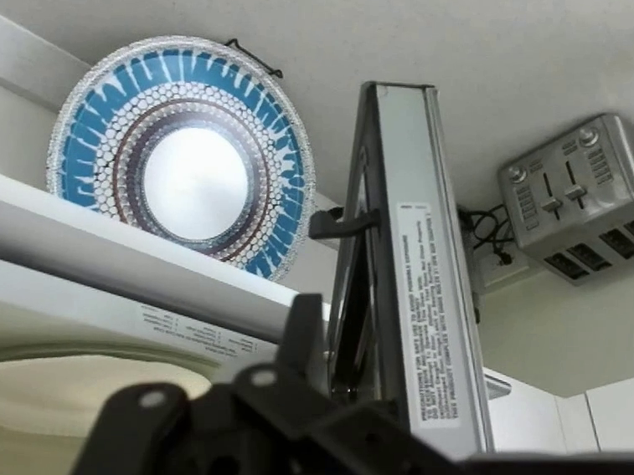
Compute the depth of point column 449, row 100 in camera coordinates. 1049 mm
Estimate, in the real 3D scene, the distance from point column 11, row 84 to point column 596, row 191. 919 mm
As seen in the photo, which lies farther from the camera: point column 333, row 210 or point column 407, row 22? point column 333, row 210
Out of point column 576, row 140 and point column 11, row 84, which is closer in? point column 11, row 84
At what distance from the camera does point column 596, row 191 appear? 1022 mm
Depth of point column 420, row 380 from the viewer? 228 mm
